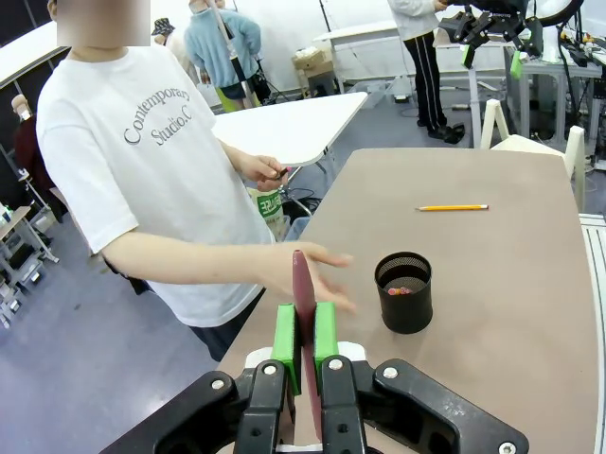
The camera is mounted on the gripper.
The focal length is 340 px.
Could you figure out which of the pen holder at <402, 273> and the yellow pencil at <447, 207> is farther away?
yellow pencil

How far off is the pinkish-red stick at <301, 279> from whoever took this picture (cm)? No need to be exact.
14

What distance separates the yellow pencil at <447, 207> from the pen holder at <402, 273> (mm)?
255

